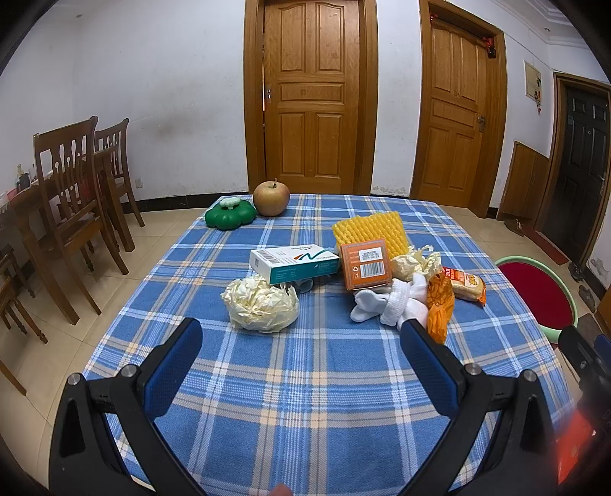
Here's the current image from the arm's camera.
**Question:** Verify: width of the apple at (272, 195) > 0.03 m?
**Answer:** Yes

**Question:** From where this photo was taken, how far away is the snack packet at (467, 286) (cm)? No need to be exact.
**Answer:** 23

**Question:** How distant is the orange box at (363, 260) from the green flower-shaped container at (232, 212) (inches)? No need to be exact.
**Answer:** 11

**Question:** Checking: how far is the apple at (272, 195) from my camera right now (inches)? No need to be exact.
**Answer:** 16

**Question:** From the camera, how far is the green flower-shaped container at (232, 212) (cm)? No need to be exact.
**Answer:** 40

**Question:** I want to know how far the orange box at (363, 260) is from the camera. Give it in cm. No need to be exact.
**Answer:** 21

